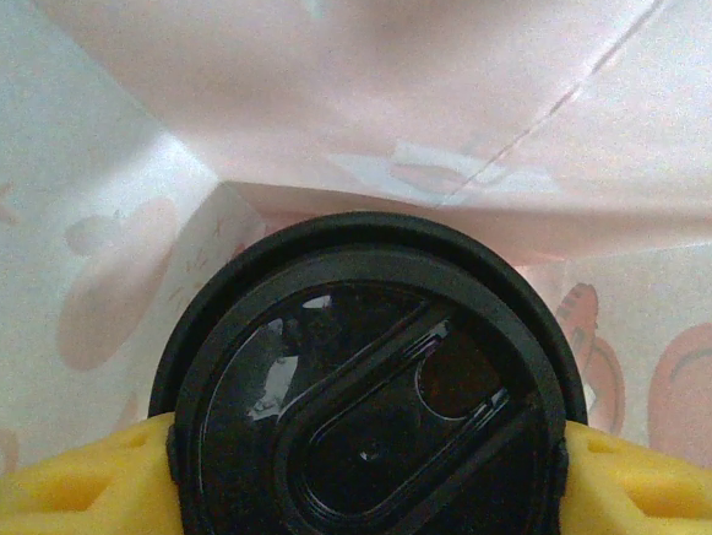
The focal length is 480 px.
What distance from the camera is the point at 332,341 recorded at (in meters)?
0.084

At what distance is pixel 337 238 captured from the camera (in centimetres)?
8.9

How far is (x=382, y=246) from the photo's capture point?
0.086 m

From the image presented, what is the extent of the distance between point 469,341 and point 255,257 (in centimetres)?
4.2

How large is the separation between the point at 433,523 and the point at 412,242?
0.161 feet

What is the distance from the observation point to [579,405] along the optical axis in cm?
8.7

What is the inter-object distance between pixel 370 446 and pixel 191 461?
0.104ft

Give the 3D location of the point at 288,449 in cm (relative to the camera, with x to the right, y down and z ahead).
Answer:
(-1.1, 3.0, 7.9)

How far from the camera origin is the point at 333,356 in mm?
84

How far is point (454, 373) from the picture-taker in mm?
85

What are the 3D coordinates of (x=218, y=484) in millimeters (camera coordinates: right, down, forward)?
(-23, 37, 80)

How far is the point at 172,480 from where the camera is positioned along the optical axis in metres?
0.081

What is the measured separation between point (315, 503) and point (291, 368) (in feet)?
0.077

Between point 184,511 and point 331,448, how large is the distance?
30 millimetres

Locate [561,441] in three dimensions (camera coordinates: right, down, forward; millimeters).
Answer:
(36, 31, 83)

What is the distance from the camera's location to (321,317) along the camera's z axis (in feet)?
0.276

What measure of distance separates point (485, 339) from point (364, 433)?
0.027 meters

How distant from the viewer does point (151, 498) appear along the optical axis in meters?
0.074
